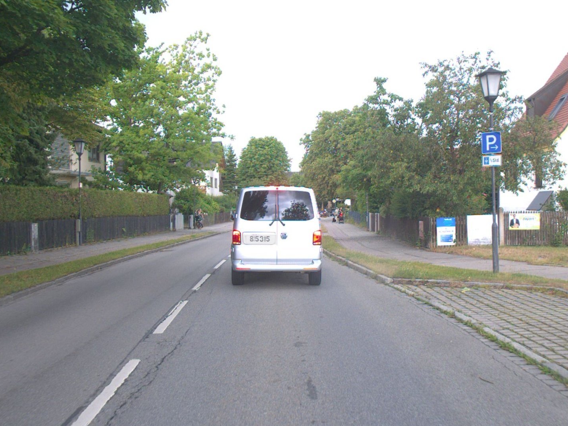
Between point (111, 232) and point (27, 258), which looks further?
point (111, 232)

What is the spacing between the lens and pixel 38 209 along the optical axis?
22.9 m

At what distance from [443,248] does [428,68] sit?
5.65 metres

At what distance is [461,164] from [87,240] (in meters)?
16.1

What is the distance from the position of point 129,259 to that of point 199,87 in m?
22.9

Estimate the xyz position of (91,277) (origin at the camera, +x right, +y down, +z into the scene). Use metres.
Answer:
(-4.91, 1.57, 16.48)

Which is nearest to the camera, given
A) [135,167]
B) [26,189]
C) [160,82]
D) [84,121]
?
[26,189]

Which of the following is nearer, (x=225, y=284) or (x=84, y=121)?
(x=225, y=284)

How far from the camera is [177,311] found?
10.2 meters

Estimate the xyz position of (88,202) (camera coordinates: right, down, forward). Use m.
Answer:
(-8.33, -0.43, 27.50)

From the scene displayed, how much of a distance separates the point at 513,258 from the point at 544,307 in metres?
7.68

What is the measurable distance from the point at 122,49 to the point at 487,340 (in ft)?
26.6

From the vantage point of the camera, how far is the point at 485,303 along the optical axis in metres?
10.5

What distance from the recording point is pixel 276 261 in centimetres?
1231

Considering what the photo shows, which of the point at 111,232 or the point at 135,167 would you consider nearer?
the point at 111,232

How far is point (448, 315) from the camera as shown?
948 cm

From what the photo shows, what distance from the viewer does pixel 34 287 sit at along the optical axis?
535 inches

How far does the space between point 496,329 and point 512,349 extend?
120cm

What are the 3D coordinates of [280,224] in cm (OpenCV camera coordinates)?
(-6, 21, 1227)

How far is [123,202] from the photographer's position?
32.5 meters

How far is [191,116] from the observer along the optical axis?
3905 centimetres

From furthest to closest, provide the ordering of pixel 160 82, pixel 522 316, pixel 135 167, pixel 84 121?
pixel 160 82 → pixel 135 167 → pixel 84 121 → pixel 522 316

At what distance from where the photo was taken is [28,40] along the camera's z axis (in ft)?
35.5
